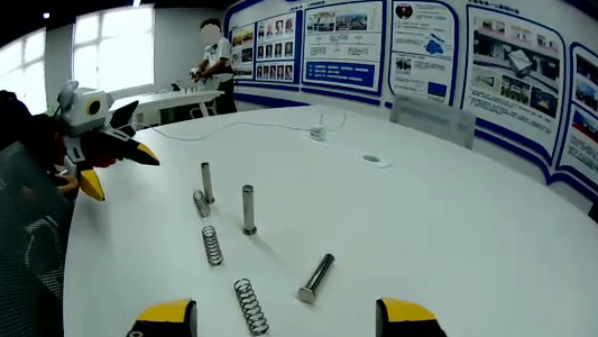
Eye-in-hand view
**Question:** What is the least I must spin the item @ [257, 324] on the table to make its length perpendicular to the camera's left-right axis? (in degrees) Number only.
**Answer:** 27

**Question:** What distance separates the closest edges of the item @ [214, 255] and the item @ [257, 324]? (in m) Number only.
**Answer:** 0.031

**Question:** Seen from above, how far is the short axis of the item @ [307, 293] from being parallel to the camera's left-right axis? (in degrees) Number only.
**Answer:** 29

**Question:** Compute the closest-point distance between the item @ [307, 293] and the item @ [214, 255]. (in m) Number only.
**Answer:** 0.085

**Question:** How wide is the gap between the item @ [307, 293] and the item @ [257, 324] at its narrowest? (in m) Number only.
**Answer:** 0.032

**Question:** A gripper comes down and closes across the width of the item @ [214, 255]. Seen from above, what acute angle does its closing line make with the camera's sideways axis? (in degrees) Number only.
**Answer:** 29

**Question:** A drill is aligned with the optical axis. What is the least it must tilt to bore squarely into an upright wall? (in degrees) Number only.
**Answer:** 23

